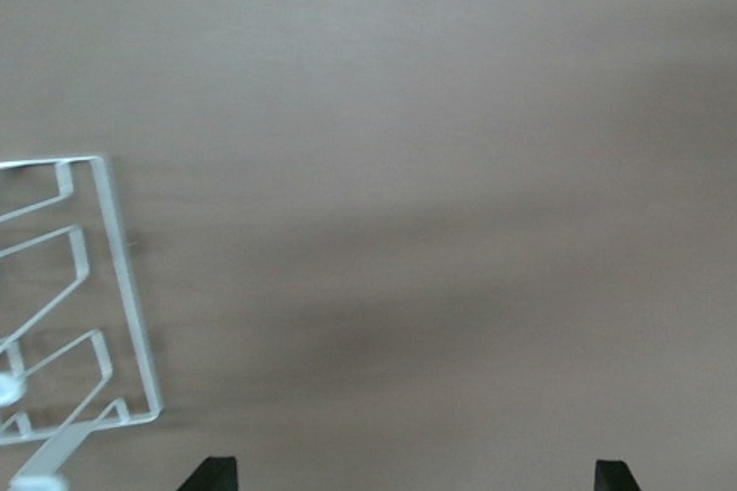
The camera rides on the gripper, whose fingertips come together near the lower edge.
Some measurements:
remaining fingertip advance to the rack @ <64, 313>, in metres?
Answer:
0.323
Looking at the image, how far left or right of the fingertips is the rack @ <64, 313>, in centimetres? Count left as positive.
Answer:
31.2
